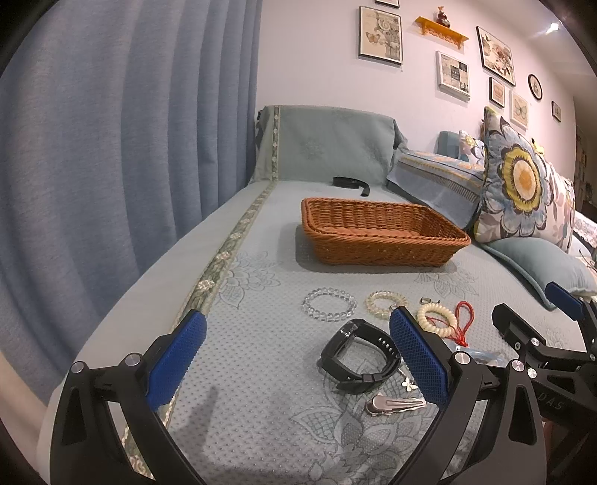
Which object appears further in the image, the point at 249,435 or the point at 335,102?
the point at 335,102

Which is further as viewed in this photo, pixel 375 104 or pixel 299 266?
pixel 375 104

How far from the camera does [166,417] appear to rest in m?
0.12

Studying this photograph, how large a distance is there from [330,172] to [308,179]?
0.426 ft

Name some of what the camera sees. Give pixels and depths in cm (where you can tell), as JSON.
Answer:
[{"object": "clear bead bracelet", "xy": [328, 304]}, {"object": "black watch", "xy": [360, 356], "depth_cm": 19.5}, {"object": "brown wicker basket", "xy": [381, 235]}, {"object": "blue curtain", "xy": [112, 149], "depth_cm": 28.0}, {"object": "silver hair clip", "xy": [396, 403], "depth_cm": 14.4}]

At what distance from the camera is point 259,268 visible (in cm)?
33.7

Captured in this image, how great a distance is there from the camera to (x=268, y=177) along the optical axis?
1186 millimetres

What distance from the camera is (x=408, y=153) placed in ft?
3.45

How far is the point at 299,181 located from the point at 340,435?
1.16 meters

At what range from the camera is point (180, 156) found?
54.9 cm

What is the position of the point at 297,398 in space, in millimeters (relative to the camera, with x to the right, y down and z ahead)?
(-1, 123, 156)

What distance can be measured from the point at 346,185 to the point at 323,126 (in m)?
0.38

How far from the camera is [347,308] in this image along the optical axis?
0.26 meters

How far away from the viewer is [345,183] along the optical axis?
109.0 cm

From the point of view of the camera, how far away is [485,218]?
0.44 m

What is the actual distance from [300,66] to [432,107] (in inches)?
36.62

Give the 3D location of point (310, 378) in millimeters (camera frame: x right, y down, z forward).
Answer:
(11, 114, 174)

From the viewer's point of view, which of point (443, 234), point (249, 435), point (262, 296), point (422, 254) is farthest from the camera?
point (443, 234)
